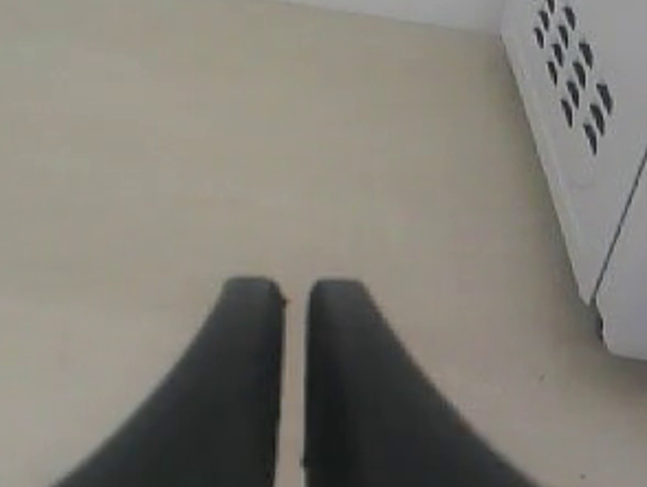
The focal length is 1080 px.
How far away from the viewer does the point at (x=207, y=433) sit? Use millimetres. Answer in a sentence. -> Relative to the camera, the point at (x=207, y=433) sits at a depth of 84 mm.
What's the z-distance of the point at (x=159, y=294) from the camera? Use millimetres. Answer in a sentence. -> The range from the camera to the point at (x=159, y=294) is 429 mm.
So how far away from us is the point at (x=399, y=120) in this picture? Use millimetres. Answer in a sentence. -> The distance from the camera to the point at (x=399, y=120) is 568 mm.
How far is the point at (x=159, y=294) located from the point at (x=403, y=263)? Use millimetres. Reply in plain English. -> Straight-line distance, the point at (x=159, y=294) to the point at (x=403, y=263): 107 mm.
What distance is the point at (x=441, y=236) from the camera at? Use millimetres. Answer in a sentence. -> The picture puts the point at (x=441, y=236) at a depth of 490 mm.
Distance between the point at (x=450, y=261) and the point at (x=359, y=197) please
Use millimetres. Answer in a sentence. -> The point at (x=450, y=261) and the point at (x=359, y=197) sit about 56 mm from each other.
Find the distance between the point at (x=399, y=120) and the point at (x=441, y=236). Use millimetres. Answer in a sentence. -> The Euclidean distance from the point at (x=399, y=120) to the point at (x=441, y=236) measures 100 mm.
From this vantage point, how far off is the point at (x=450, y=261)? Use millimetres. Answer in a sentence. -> The camera is separated from the point at (x=450, y=261) by 476 mm.
